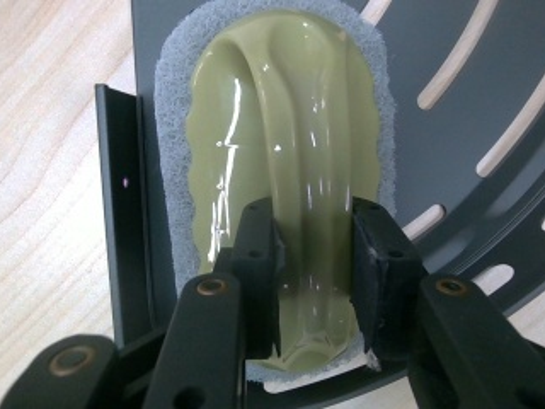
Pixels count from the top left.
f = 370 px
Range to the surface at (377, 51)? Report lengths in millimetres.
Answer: 145
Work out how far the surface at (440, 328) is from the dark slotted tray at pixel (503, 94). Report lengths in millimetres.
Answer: 135
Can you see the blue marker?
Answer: No
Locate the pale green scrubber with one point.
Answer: (290, 135)
